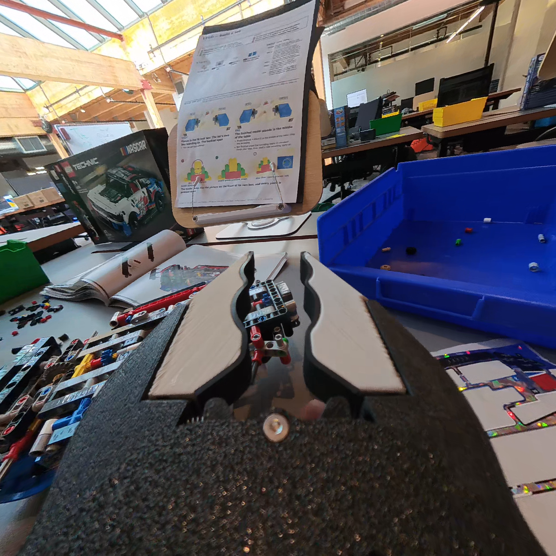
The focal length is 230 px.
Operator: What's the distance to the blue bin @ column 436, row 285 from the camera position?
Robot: 19.3 cm.
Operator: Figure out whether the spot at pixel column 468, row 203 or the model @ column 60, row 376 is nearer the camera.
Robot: The model @ column 60, row 376.
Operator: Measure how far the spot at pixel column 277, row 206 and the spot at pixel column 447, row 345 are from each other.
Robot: 33.9 cm.
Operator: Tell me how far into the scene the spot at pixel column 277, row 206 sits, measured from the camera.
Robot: 43.8 cm.
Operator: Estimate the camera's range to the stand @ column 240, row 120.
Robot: 47.2 cm.
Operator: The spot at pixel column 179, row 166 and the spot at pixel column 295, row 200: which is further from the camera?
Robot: The spot at pixel column 179, row 166.
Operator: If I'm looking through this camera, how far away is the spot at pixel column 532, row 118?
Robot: 109.7 cm.
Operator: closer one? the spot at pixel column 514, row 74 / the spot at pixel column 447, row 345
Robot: The spot at pixel column 447, row 345.
